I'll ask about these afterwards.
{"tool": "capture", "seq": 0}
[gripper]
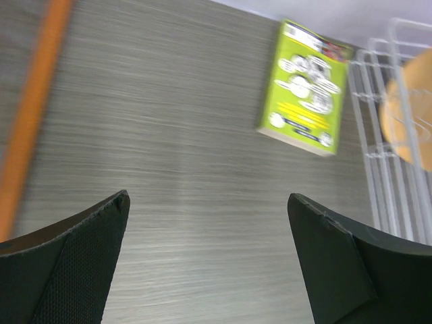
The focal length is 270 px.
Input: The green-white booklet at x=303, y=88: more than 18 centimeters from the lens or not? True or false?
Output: true
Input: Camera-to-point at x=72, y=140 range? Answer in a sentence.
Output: The distance from the camera to the point at x=72, y=140 is 31.5 centimeters.
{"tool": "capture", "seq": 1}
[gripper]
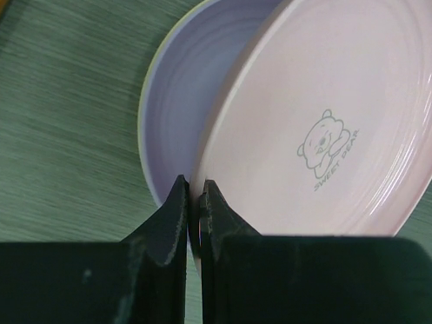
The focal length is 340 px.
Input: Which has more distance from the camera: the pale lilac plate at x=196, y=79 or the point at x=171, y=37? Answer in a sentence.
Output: In this photo, of the point at x=171, y=37 and the pale lilac plate at x=196, y=79, the more distant one is the pale lilac plate at x=196, y=79.
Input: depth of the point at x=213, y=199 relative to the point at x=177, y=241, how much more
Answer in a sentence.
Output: Behind the point at x=177, y=241, at a greater camera distance, sits the point at x=213, y=199, by 3.7 centimeters.
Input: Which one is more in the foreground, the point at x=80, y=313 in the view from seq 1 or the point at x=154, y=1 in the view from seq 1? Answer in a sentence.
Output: For the point at x=80, y=313 in the view from seq 1 versus the point at x=154, y=1 in the view from seq 1, closer to the camera is the point at x=80, y=313 in the view from seq 1.
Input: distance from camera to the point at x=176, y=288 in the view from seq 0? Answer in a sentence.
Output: The point at x=176, y=288 in the view from seq 0 appears at a camera distance of 33.2 centimeters.
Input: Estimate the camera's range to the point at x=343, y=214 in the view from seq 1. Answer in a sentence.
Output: The distance between the lens and the point at x=343, y=214 in the view from seq 1 is 22.8 centimeters.
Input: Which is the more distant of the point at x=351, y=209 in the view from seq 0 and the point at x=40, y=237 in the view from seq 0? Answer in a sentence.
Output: Between the point at x=351, y=209 in the view from seq 0 and the point at x=40, y=237 in the view from seq 0, the more distant from the lens is the point at x=351, y=209 in the view from seq 0.
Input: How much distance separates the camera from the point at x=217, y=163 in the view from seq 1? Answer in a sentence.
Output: The estimated depth of the point at x=217, y=163 in the view from seq 1 from the camera is 14.8 centimeters.
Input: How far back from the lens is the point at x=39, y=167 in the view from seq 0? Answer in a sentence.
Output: The distance from the camera to the point at x=39, y=167 in the view from seq 0 is 29.9 centimeters.
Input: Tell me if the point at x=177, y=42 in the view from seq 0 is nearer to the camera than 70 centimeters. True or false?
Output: true
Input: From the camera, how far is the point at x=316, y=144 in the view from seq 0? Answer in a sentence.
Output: From where the picture was taken, the point at x=316, y=144 in the view from seq 0 is about 41.0 centimeters away.
